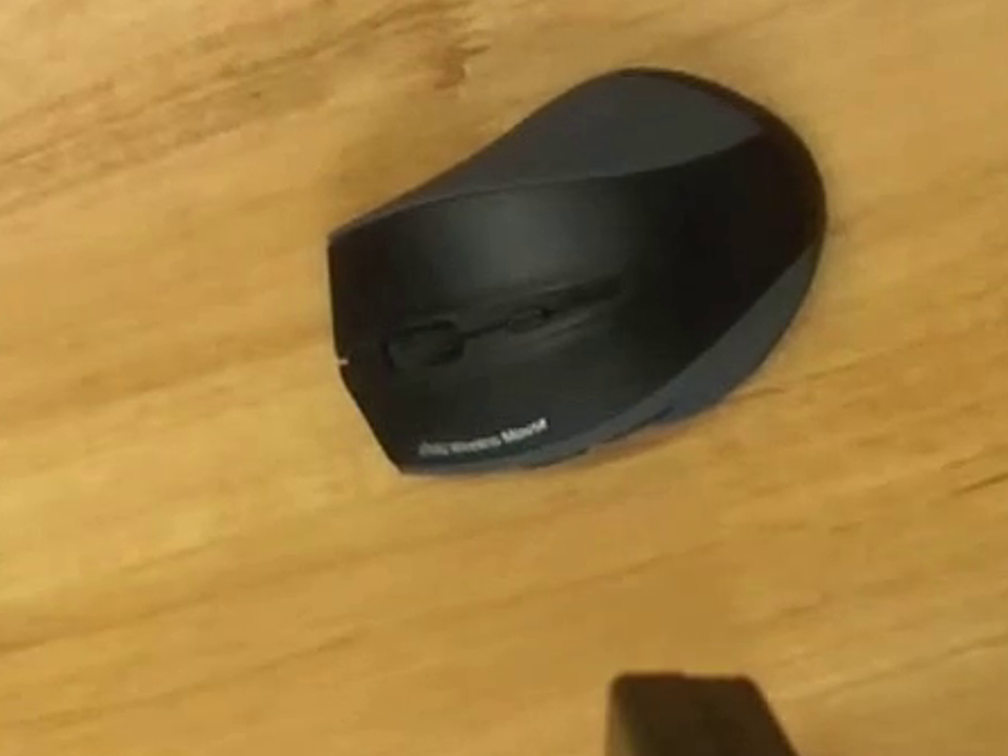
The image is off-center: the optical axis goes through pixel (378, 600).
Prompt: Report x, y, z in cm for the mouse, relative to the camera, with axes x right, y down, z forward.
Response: [4.0, -6.5, 31.9]

